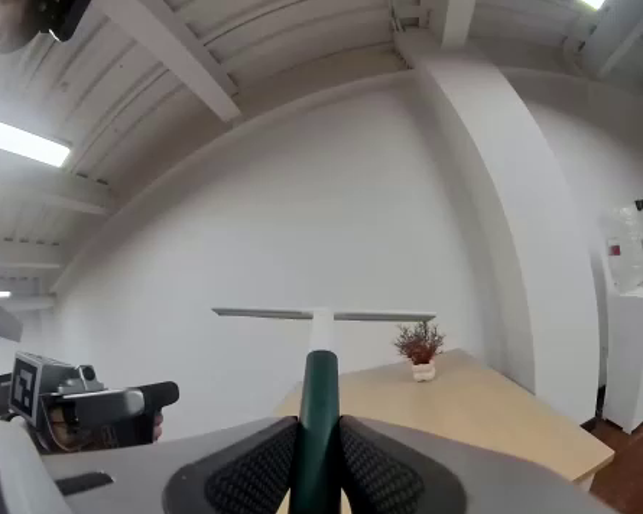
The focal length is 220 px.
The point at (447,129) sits 3.8 feet from the camera.
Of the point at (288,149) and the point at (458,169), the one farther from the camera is the point at (288,149).
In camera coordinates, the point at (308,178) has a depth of 4.4 feet.
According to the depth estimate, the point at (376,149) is 4.3 feet from the camera.
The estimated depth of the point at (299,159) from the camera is 4.6 feet.
